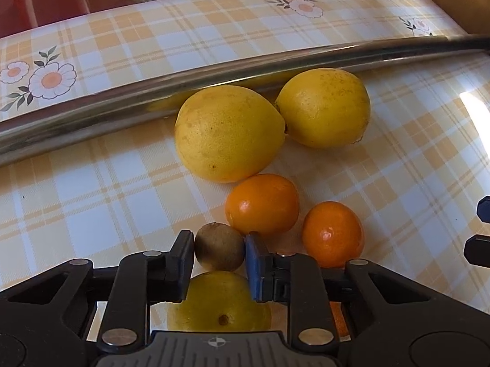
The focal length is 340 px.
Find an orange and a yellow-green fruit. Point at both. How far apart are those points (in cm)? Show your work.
Orange: at (264, 205), depth: about 16.7 cm
Yellow-green fruit: at (229, 133), depth: about 16.7 cm
Gap in the image plane: about 4.0 cm
Depth gap = 16.7 - 16.7 = 0.0 cm
Total distance = sqrt(gap in the image plane^2 + depth gap^2) = sqrt(4.0^2 + 0.0^2) = 4.0 cm
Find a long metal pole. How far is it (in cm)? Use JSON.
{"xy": [48, 129], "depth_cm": 18.0}
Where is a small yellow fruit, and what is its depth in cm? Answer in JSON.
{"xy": [217, 303], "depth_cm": 11.8}
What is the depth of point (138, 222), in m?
0.181
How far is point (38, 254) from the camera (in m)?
0.160
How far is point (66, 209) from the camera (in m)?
0.177
